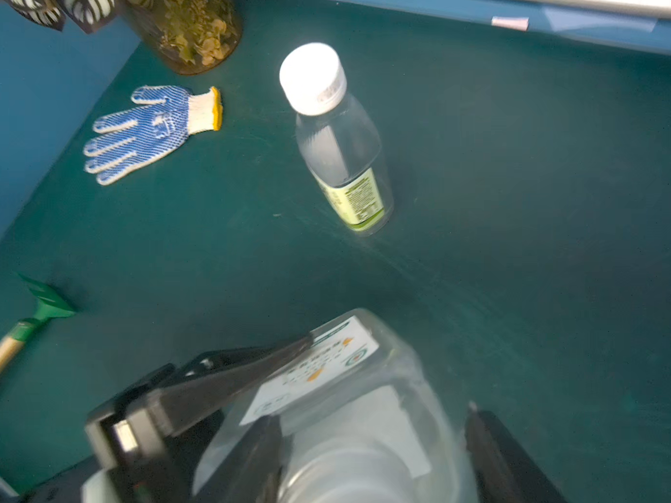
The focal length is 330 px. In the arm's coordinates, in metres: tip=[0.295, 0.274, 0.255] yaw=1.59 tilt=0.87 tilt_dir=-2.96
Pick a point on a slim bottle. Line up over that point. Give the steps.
Slim bottle: at (335, 130)
Spot straight below the gripper: (417, 406)
Error right in the picture ≈ -0.045 m
Error up in the picture ≈ 0.175 m
Picture right, in the arm's axes = (cos(yaw), sin(yaw)) = (cos(1.59), sin(1.59)) = (-0.019, 1.000)
Picture up, in the arm's axes = (-sin(yaw), cos(yaw)) = (-1.000, -0.019)
Move = error right · picture right + error up · picture up = -0.045 · (-0.019, 1.000) + 0.175 · (-1.000, -0.019) = (-0.174, -0.048) m
Target = tip + move = (0.295, 0.274) + (-0.174, -0.048) = (0.121, 0.226) m
Length of the move = √((-0.174)² + (-0.048)²) = 0.180 m
Already lined up (within 0.02 m)? 0.180 ≥ 0.02, so no
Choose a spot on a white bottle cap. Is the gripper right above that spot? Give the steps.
White bottle cap: at (313, 79)
Spot straight below the gripper: (417, 406)
Error right in the picture ≈ -0.049 m
Error up in the picture ≈ 0.177 m
Picture right, in the arm's axes = (cos(yaw), sin(yaw)) = (cos(1.59), sin(1.59)) = (-0.019, 1.000)
Picture up, in the arm's axes = (-sin(yaw), cos(yaw)) = (-1.000, -0.019)
Move = error right · picture right + error up · picture up = -0.049 · (-0.019, 1.000) + 0.177 · (-1.000, -0.019) = (-0.176, -0.052) m
Target = tip + move = (0.295, 0.274) + (-0.176, -0.052) = (0.119, 0.222) m
Length of the move = √((-0.176)² + (-0.052)²) = 0.184 m
Lined up (within 0.02 m)? 0.184 ≥ 0.02, so no
